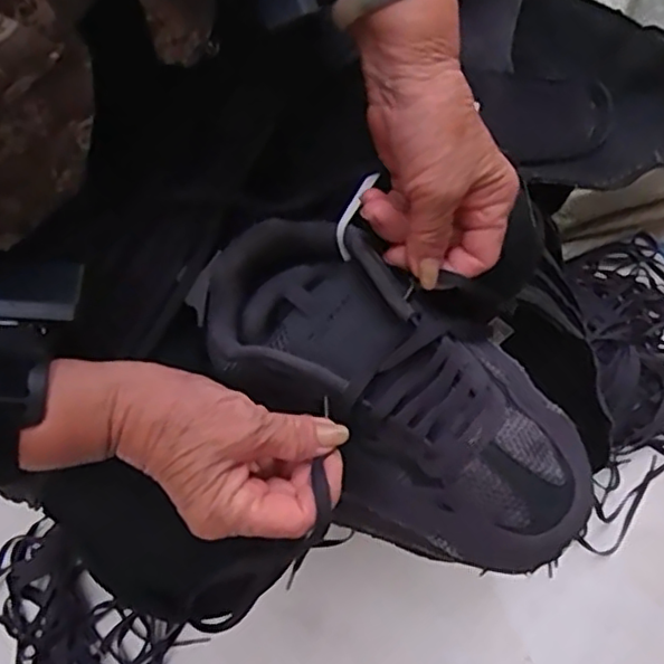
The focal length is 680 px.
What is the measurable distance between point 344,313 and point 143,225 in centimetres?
12.1

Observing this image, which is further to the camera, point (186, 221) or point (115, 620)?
point (115, 620)

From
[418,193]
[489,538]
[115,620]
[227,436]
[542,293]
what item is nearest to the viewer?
[227,436]

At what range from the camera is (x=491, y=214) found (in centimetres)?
35.3

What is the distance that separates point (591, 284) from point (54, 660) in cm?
72.7

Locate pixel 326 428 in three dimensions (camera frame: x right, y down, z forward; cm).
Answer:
(-0.2, 4.8, 33.8)

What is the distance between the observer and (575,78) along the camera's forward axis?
0.533 meters

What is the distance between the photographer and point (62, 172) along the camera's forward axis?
1.183 ft

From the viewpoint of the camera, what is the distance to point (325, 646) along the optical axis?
739mm

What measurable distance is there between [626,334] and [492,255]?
0.479 m

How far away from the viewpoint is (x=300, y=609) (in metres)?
0.750

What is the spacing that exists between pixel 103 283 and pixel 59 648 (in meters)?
0.515

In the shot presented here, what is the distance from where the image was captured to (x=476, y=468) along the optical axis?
1.203 ft

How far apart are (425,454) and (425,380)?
0.133ft

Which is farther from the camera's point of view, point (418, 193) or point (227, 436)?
point (418, 193)

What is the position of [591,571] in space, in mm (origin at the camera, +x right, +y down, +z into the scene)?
(291, 268, 764)

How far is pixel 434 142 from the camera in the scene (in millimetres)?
325

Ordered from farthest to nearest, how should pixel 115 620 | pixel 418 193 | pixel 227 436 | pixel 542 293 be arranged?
pixel 115 620, pixel 542 293, pixel 418 193, pixel 227 436

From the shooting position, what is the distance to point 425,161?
32.9cm

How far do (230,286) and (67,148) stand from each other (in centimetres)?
11.6

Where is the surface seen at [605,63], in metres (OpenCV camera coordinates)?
(0.205, -0.201, 0.511)

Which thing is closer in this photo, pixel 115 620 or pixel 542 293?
pixel 542 293

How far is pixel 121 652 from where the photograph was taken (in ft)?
2.340
